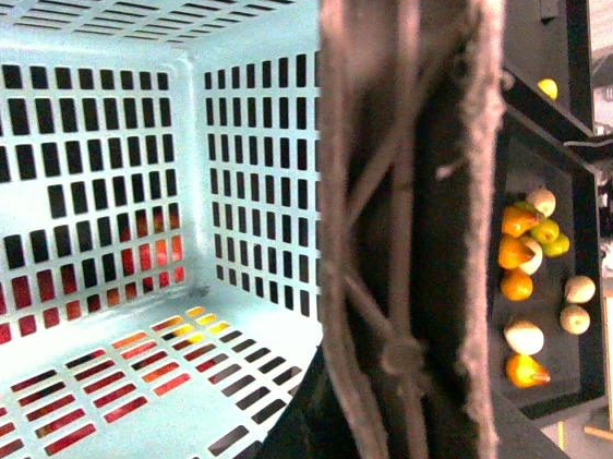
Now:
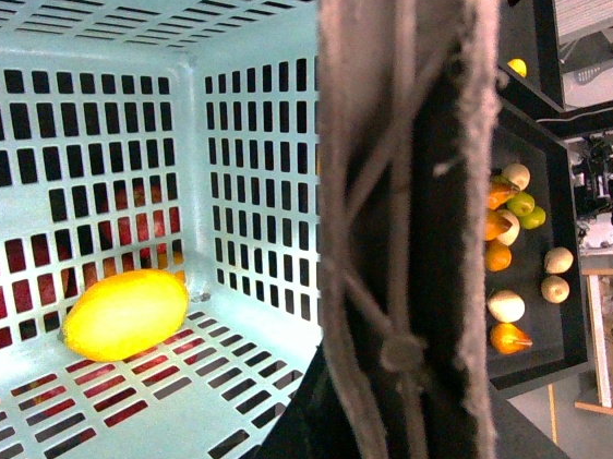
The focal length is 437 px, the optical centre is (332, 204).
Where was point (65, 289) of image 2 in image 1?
moved
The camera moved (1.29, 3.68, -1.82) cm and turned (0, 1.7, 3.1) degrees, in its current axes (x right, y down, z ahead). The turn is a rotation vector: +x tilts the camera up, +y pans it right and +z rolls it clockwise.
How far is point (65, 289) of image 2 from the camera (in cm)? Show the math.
Same point in image 1: it moved, so can't triangulate
Depth ~ 32.2 cm
